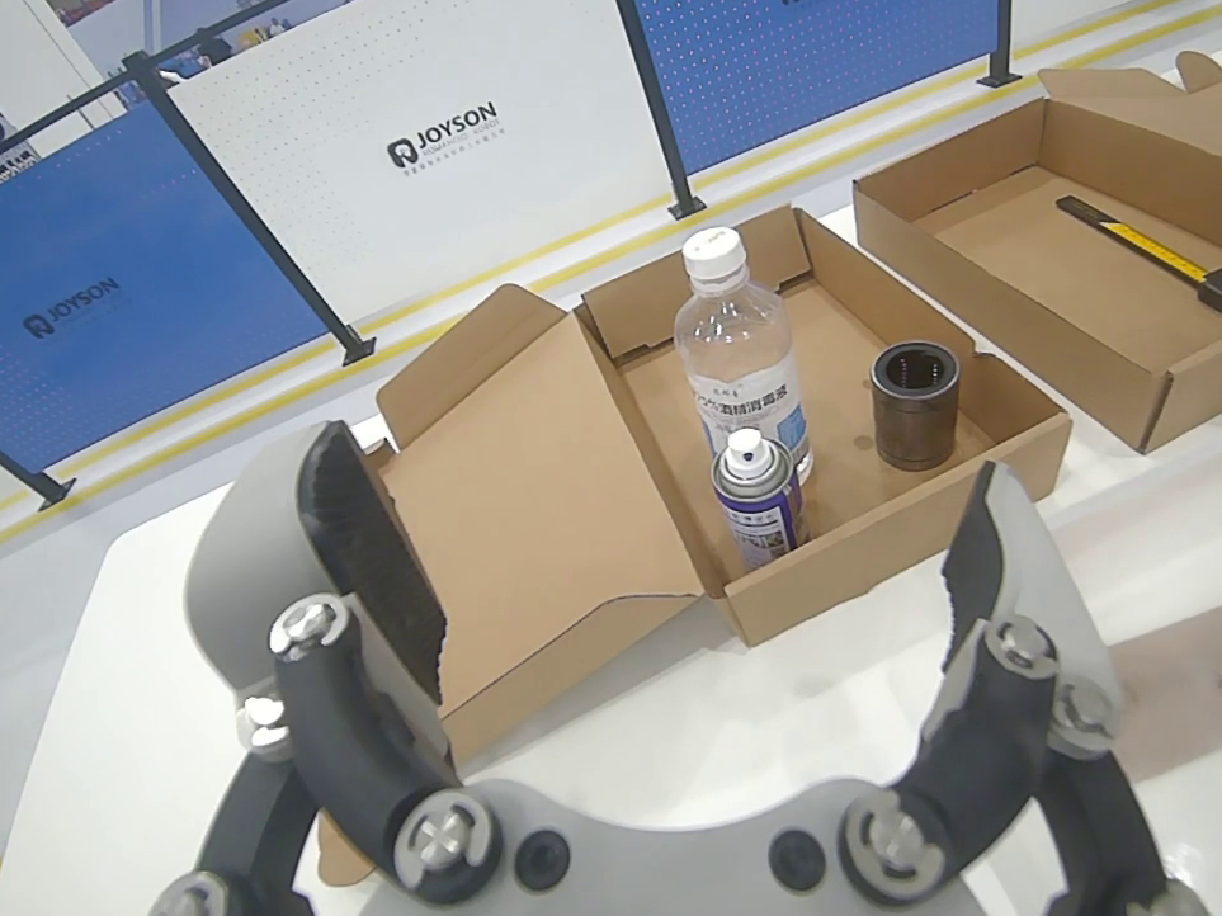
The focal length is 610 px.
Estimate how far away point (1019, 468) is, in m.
0.326
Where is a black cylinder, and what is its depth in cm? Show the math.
Pixel: (914, 404)
Edges: (914, 340), (914, 471)
Span in pixels = 471 - 340 = 131 px
Real span: about 8.3 cm
Distance from the camera = focal length * real span / span in pixels = 610 * 8.3 / 131 = 38.6 cm
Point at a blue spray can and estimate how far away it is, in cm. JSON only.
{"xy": [758, 497], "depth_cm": 30.4}
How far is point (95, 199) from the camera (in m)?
1.913
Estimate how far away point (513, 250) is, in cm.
246.0
